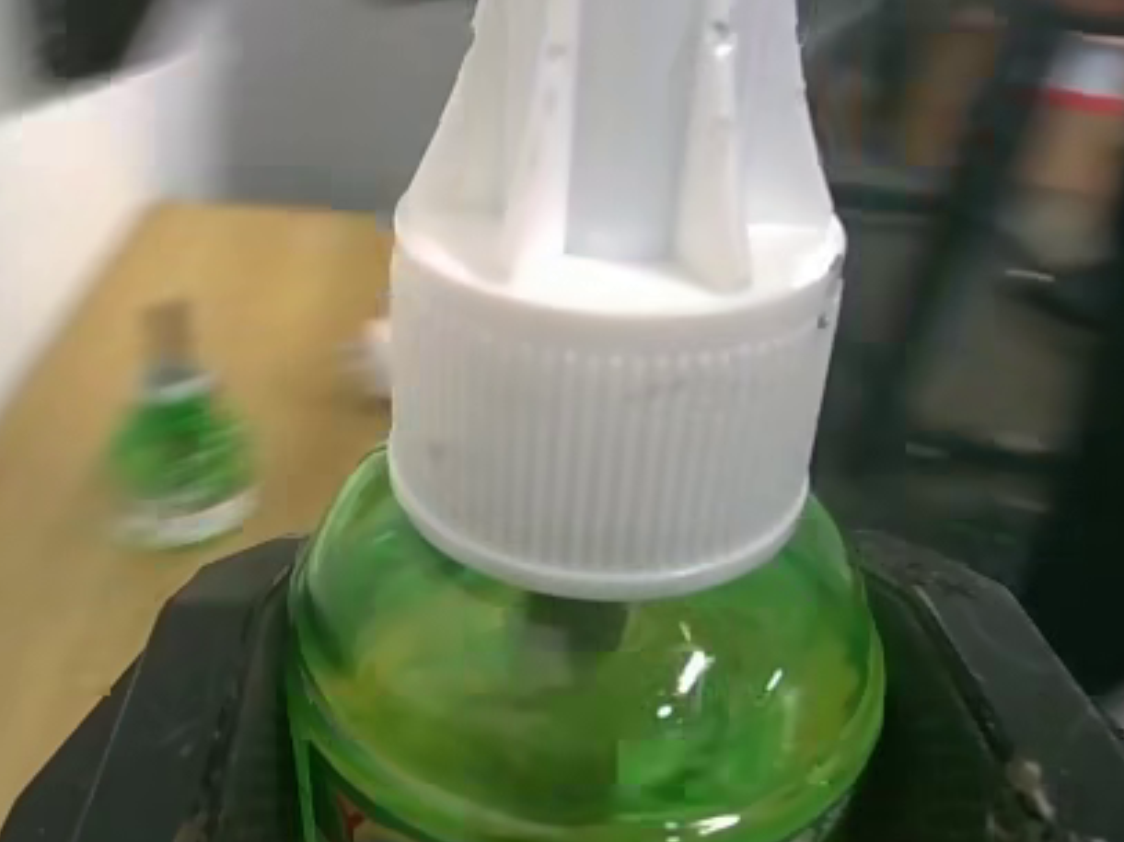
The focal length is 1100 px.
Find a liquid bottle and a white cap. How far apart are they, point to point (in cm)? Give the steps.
Liquid bottle: at (584, 683), depth ≈ 6.5 cm
White cap: at (619, 241), depth ≈ 6.0 cm
Offset in the image plane ≈ 2.5 cm
Depth offset = 6.5 - 6.0 = 0.5 cm
Distance = √(offset in the image plane² + depth offset²) = √(2.5² + 0.5²) = 2.5 cm
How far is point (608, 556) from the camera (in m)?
0.062
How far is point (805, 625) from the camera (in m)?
0.069
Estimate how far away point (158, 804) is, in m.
0.061
